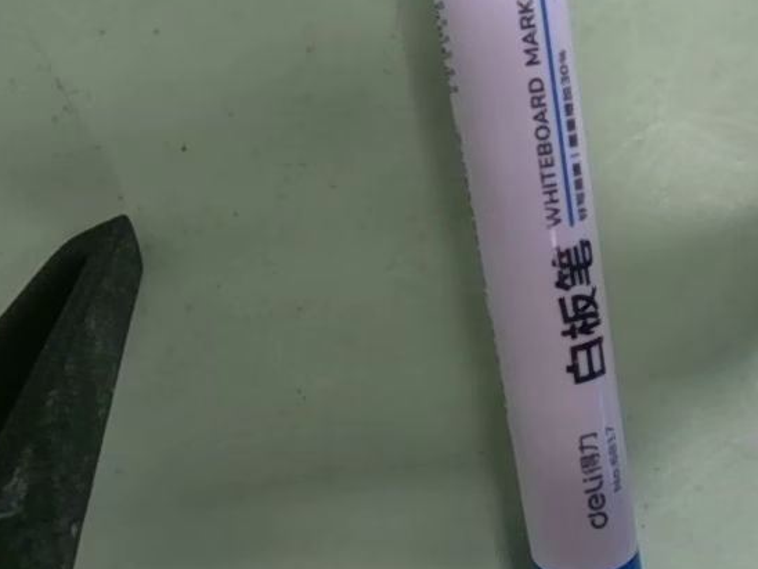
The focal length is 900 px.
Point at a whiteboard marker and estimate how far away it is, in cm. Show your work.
Location: (530, 242)
Edges: (486, 285), (600, 267)
Apparent span = √((600 - 486)² + (285 - 267)²) = 115 px
Real span ≈ 1.5 cm
Depth = focal length · real span / apparent span = 900 · 1.5 / 115 = 11.7 cm
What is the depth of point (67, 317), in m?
0.096
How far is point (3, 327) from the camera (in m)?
0.095
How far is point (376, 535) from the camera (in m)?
0.137
